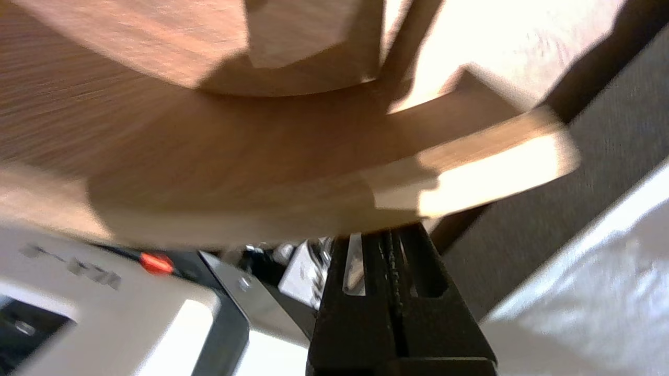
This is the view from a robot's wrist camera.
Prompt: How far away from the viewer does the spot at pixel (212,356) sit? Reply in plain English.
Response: Approximately 28.6 cm.

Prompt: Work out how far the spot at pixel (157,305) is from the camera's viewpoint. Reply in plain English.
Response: Its depth is about 25.2 cm.

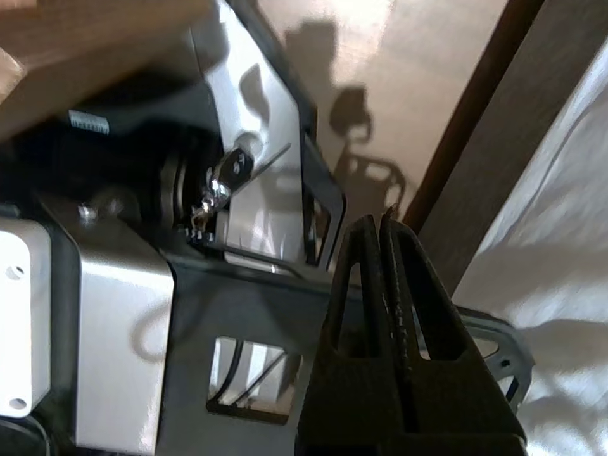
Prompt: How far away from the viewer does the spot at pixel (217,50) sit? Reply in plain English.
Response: Approximately 48.1 cm.

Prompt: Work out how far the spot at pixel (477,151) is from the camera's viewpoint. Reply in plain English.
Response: Its depth is about 57.3 cm.

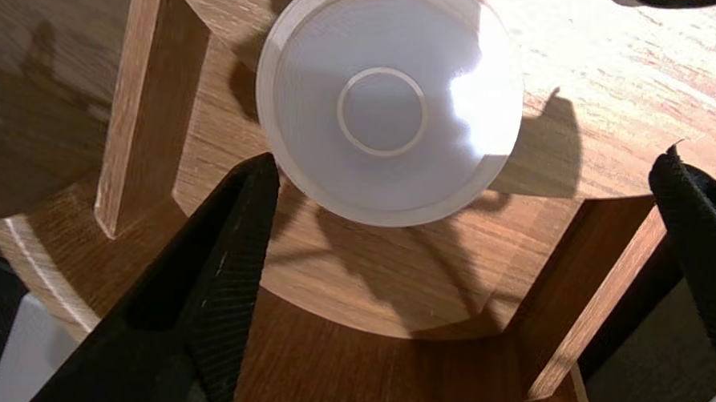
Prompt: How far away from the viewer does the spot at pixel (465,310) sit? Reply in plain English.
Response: Approximately 35.6 cm.

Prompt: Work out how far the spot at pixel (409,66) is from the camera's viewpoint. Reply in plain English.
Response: Its depth is about 14.0 cm.

